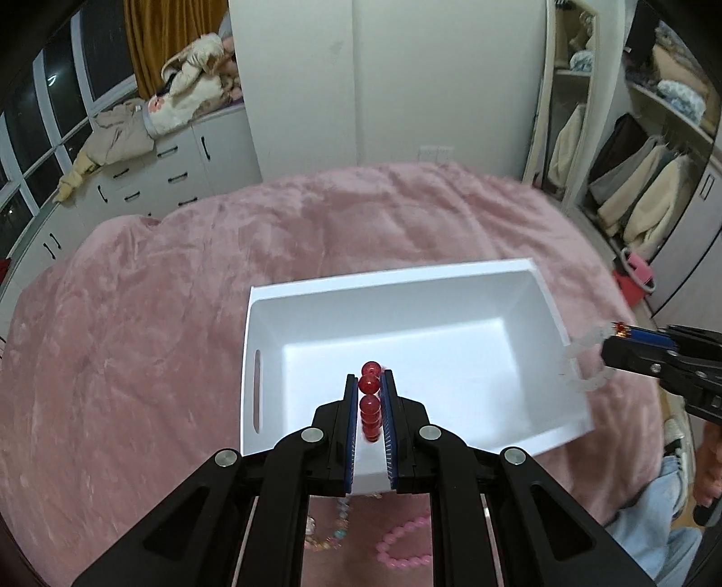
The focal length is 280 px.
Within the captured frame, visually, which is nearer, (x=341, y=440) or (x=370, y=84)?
(x=341, y=440)

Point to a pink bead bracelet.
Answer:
(403, 544)

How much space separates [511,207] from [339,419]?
48.5cm

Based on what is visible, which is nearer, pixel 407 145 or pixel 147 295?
pixel 147 295

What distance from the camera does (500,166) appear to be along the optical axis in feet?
3.652

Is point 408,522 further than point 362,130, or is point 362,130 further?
point 362,130

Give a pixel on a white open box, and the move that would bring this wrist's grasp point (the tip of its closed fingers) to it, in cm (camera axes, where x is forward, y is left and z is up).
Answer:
(533,270), offset (11.5, -17.5, 7.7)

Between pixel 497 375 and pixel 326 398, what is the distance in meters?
0.198

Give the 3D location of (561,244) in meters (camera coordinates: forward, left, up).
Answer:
(0.372, -0.333, 0.112)

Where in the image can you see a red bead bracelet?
[370,406]

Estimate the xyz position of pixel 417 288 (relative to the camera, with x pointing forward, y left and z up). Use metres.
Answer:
(0.254, -0.050, 0.022)

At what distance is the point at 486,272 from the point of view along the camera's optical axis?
246 millimetres

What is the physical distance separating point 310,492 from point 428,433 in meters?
0.040

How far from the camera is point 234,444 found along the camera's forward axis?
249 mm

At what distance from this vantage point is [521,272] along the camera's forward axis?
0.248 meters

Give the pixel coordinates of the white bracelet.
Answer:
(584, 356)

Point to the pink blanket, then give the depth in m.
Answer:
(158,316), 0.324 m

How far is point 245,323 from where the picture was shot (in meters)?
0.326

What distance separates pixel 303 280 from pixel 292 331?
0.084 m

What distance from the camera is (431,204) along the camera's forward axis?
431 mm

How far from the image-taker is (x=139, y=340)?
298 millimetres

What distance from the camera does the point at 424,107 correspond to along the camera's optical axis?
85.9cm
